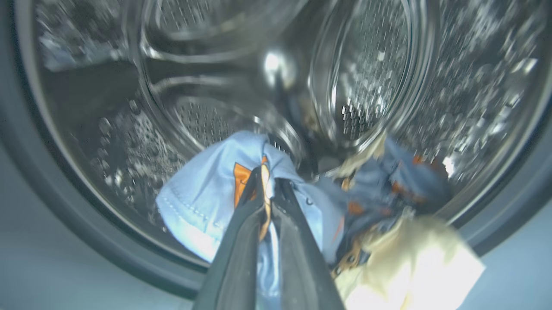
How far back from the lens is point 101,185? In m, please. 0.198 metres
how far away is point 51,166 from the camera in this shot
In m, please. 0.153 metres
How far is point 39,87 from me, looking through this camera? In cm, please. 14.3 centimetres
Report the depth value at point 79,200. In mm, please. 171 millimetres
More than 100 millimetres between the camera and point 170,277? yes
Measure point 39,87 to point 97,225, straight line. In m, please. 0.116 metres
